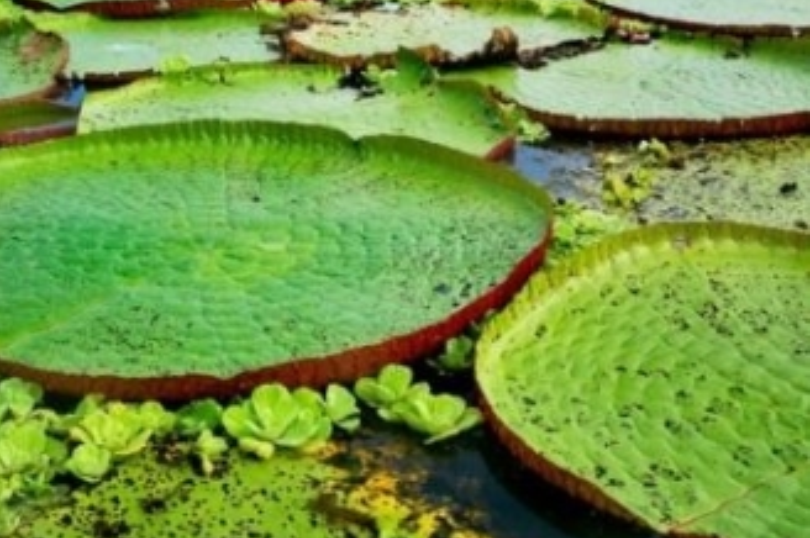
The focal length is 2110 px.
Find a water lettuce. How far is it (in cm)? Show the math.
Position in the image: (277, 420)
Opposite edges: (223, 423), (329, 418)
Apparent span = sqrt((329 - 223)^2 + (423 - 418)^2) = 106 px
Real span: about 18.9 cm
Depth = focal length * real span / apparent span = 2110 * 18.9 / 106 = 376.2 cm
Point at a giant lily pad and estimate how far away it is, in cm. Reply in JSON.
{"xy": [198, 255], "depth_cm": 444.9}
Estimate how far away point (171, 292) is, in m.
4.259
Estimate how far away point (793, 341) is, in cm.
401.1
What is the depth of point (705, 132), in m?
5.741
